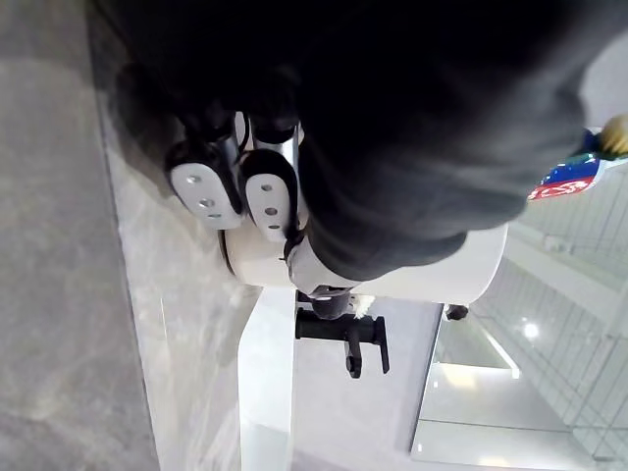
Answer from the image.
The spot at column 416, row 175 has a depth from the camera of 60 mm.
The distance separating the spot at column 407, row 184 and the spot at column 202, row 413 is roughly 135 mm.
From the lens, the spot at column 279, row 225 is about 120 mm away.
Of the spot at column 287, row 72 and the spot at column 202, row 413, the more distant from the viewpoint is the spot at column 202, row 413.
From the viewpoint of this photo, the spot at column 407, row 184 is 62 mm away.
